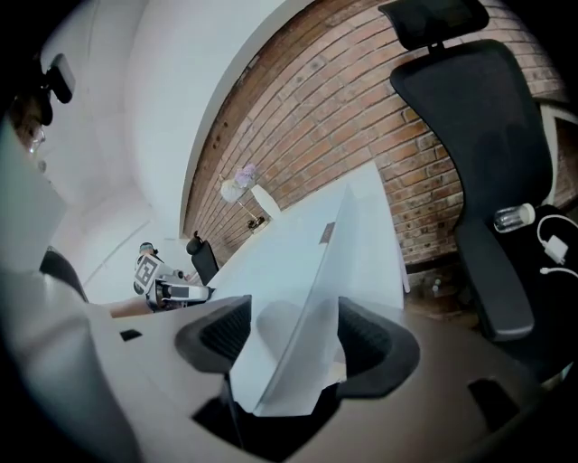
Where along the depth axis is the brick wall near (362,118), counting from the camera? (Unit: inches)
15.7 in

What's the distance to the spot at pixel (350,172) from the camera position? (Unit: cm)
55.4 cm

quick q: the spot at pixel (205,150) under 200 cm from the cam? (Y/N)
Y

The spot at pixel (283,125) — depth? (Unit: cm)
54.1 cm

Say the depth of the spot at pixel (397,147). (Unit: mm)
403 mm

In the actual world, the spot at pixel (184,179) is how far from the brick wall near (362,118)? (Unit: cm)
126.2 cm

